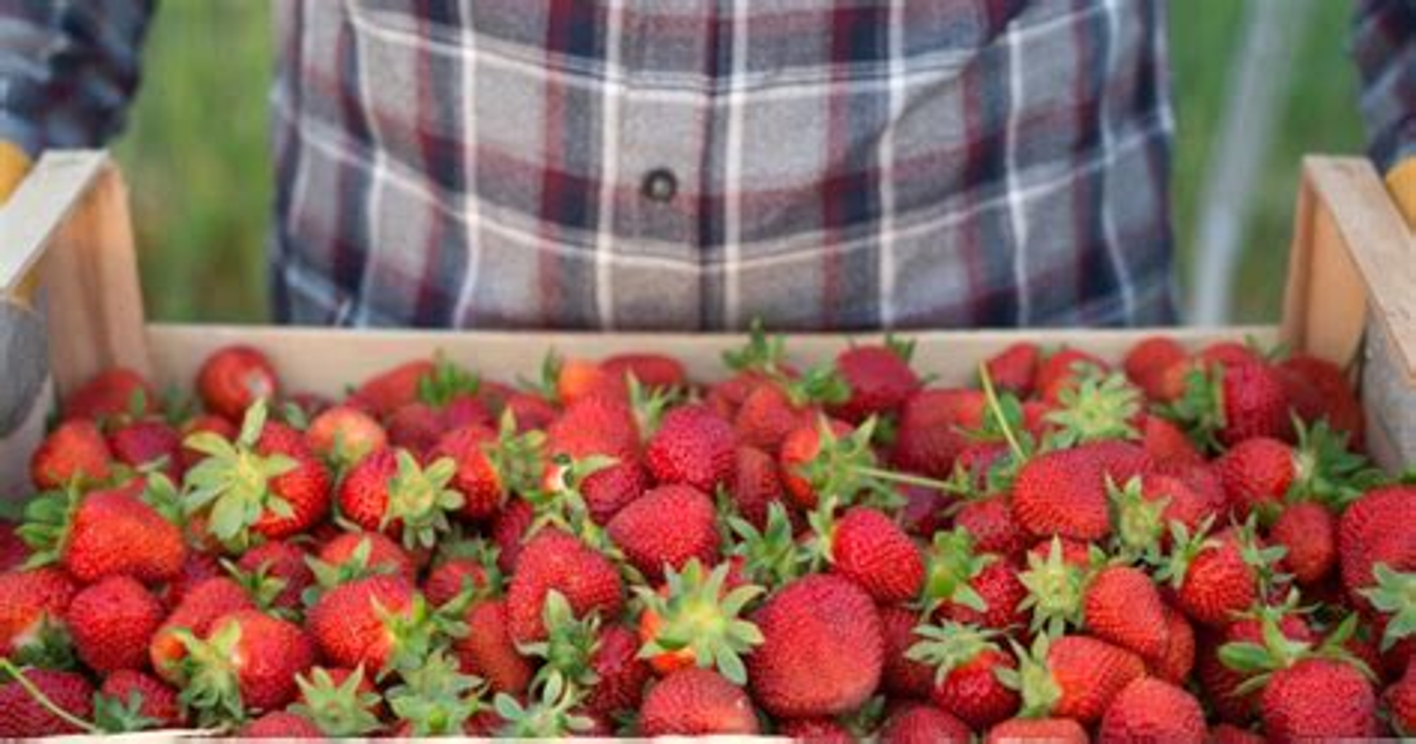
1. Depth-wise, how much farther is the wooden plank near x=527, y=351 than the strawberry green calyx near x=1286, y=652? [mm]
By about 228 millimeters.
2. please estimate depth for point x=757, y=637
[mm]
Approximately 894 millimeters.
3. If you measured straight from the strawberry green calyx near x=1286, y=652 to the wooden plank near x=527, y=351 with a ruler, what would you get? [mm]
roughly 340 millimeters
4. Give me the range from the camera to the red strawberry near x=112, y=536. [mm]
Estimated at 958 millimeters.
